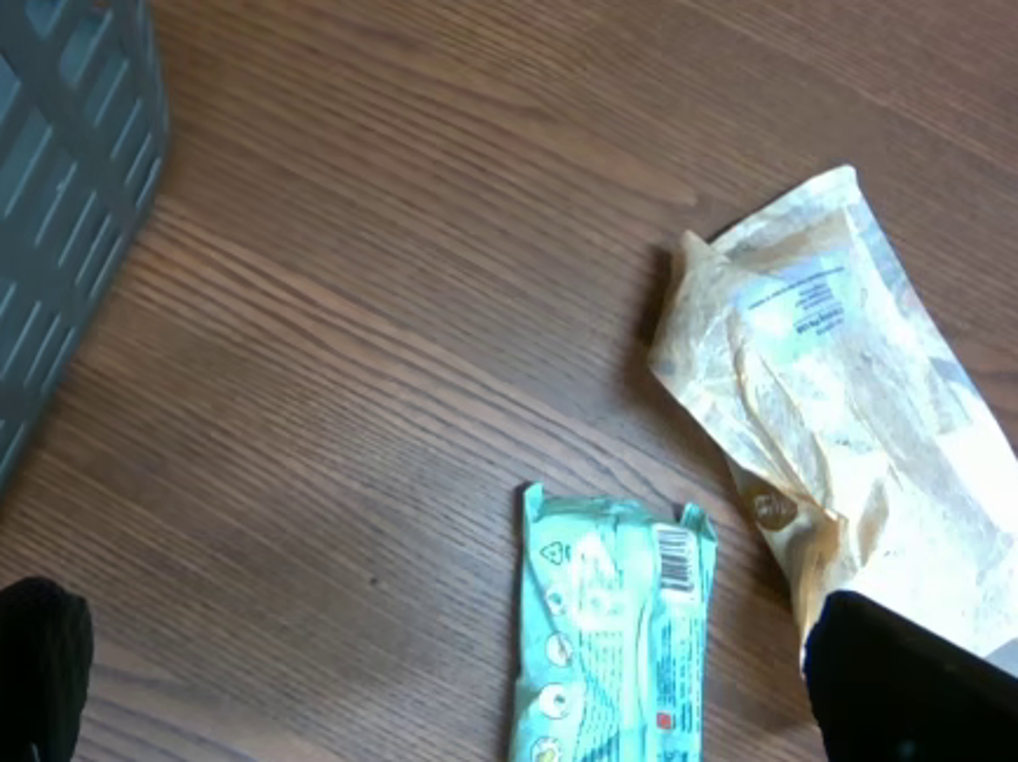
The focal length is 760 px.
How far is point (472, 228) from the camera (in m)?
0.339
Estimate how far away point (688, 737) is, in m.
0.281
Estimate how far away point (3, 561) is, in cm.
29.3
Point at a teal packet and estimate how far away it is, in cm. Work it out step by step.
Location: (615, 580)
Opposite edges: (521, 629), (704, 639)
Apparent size = √((704 − 521)² + (639 − 629)²) = 183 px
Actual size ≈ 7.0 cm
Depth = focal length × actual size ÷ apparent size = 760 × 7.0 ÷ 183 = 29.1 cm
